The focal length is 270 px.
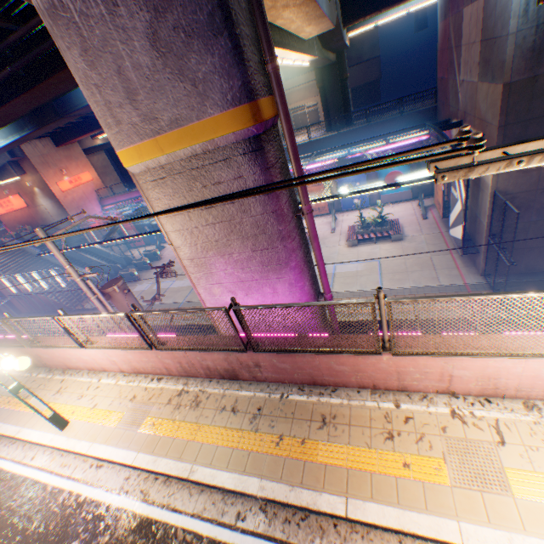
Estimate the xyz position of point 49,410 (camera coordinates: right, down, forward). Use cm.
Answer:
(-598, 374, 731)

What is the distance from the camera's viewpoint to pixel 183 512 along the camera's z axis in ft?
15.1

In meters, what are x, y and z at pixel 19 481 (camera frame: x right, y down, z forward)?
(-5.60, 4.66, 6.05)

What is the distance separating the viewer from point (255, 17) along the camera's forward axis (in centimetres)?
439

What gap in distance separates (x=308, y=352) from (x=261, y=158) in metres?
3.62

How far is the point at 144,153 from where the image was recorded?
5324 mm

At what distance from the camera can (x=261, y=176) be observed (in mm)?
5074

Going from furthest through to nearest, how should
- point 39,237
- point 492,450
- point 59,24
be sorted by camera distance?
point 39,237, point 59,24, point 492,450

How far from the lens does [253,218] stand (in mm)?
5586

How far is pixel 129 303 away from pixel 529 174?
57.7 feet

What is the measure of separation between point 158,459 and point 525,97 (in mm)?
16526

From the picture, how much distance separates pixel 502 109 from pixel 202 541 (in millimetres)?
16082

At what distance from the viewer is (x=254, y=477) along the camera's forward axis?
4.55 m

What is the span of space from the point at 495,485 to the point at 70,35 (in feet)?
30.3

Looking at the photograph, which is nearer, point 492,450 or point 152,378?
point 492,450

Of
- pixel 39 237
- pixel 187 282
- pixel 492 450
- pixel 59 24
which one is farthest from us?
pixel 39 237

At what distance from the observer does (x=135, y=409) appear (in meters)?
6.50

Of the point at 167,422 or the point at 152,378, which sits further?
the point at 152,378

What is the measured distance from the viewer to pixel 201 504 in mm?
4625

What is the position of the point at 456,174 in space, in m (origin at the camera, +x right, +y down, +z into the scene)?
(1.41, -0.75, 2.09)

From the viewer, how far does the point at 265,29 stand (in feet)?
14.6

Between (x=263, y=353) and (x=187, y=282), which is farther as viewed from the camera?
(x=187, y=282)

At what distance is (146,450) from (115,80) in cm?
697
